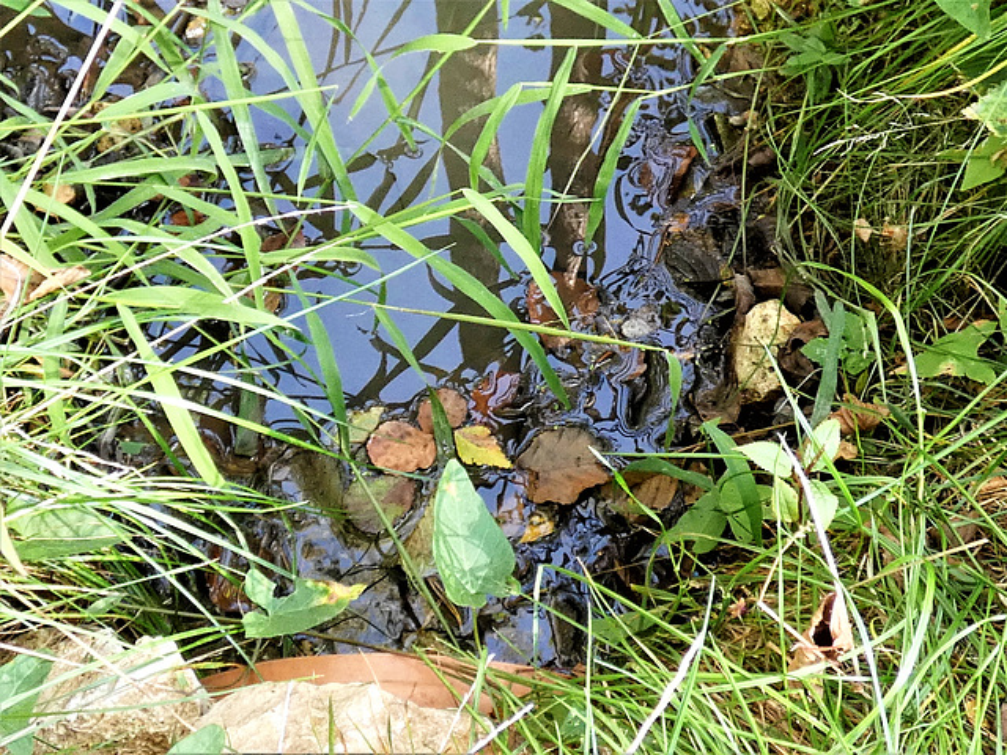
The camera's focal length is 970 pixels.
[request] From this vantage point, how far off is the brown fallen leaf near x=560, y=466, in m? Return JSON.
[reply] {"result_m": 0.573}
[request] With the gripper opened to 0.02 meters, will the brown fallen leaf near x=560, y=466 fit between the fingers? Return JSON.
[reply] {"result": false}
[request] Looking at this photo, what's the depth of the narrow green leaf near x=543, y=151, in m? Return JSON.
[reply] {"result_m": 0.521}
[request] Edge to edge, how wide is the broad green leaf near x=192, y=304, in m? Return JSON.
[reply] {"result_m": 0.013}
